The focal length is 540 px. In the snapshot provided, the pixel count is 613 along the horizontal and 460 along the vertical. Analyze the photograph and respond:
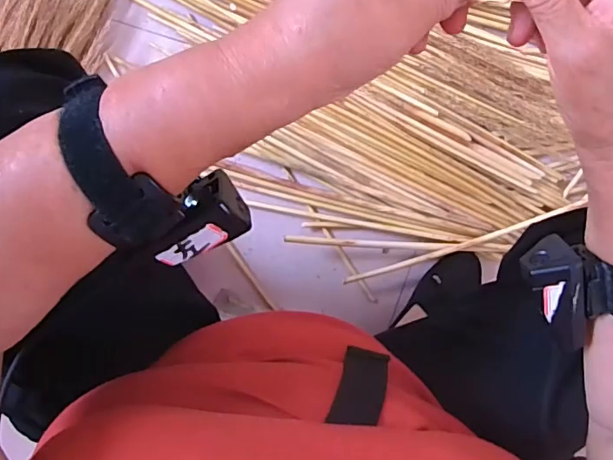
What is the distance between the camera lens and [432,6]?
20.3 cm

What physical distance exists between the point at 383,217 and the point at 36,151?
0.505m

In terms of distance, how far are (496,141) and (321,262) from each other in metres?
0.273

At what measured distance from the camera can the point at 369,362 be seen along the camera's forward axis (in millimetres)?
373

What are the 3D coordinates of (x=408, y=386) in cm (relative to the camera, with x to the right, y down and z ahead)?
(7.1, 11.5, 37.4)

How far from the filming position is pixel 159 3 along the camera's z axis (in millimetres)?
632

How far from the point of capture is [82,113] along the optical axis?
0.204 metres

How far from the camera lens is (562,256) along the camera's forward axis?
269mm

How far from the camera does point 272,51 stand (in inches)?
7.75

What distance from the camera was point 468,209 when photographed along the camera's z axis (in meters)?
0.671

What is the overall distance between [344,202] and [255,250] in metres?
0.129

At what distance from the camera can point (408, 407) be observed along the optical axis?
0.344 meters

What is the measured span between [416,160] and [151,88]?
49.6 cm

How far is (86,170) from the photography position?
0.204 meters

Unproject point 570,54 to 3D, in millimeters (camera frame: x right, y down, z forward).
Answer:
(110, -70, 194)

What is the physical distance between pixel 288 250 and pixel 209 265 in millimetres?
102

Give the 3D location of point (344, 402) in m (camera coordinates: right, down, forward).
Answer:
(0.021, 0.108, 0.321)
